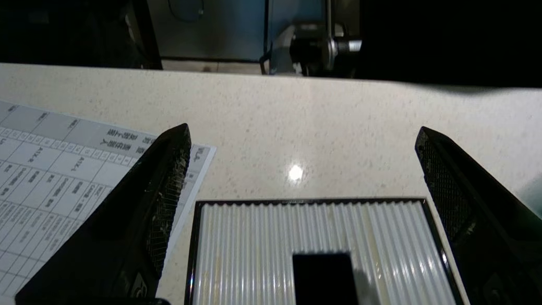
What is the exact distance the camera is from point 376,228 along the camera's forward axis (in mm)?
185

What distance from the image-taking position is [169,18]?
1.635m

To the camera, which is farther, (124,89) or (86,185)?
(124,89)

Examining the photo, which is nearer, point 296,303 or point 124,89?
point 296,303

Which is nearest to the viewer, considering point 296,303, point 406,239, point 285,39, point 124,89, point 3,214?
point 296,303

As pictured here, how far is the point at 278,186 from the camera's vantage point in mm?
371

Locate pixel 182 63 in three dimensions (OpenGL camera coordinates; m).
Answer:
(-0.461, 0.467, -1.794)

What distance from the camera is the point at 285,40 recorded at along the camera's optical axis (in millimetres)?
1585

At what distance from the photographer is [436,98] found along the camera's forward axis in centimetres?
47.2

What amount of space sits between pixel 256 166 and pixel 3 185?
0.265m

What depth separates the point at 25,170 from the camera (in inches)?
14.44

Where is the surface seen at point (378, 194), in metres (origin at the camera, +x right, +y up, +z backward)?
(0.118, -0.046, -0.369)

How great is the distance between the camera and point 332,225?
18.5 centimetres

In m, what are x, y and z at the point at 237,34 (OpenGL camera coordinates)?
(-0.166, 0.598, -1.716)

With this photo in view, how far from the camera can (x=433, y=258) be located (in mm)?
174

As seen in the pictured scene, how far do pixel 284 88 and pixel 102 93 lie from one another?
242mm

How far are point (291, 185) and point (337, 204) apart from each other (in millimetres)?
174

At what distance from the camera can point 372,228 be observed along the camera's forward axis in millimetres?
183

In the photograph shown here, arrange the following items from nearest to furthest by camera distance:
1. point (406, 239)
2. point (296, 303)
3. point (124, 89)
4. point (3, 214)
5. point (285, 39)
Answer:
point (296, 303)
point (406, 239)
point (3, 214)
point (124, 89)
point (285, 39)

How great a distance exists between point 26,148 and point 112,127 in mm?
93

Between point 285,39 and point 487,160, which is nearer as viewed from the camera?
point 487,160

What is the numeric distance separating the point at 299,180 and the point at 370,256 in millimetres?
206

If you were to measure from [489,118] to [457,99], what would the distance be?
4.8 cm
